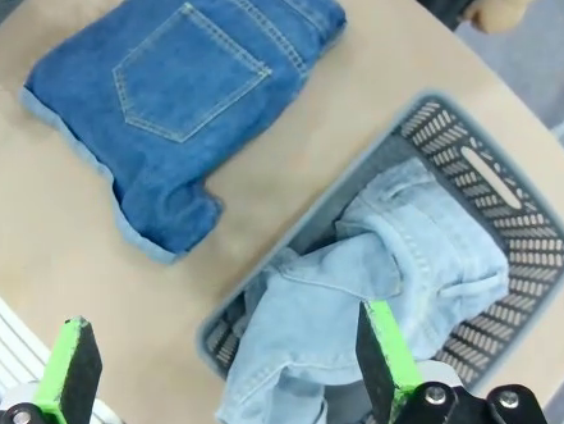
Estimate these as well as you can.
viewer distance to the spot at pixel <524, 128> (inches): 20.1
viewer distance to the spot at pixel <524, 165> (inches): 20.0
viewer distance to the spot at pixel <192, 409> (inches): 19.0
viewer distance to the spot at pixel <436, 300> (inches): 14.7
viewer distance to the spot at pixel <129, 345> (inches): 19.0
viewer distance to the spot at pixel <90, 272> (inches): 19.0
